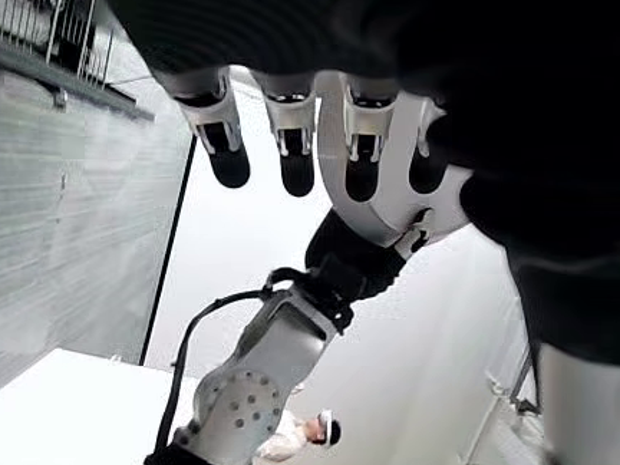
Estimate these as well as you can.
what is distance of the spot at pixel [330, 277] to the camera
Somewhere near 33 centimeters.
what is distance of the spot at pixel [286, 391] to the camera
Somewhere near 32 centimeters.
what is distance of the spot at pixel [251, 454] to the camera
Somewhere near 32 centimeters.
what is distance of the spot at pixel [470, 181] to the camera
Somewhere near 9 centimeters.
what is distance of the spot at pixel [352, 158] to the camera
Somewhere near 25 centimeters.
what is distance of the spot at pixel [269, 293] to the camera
Somewhere near 34 centimeters.
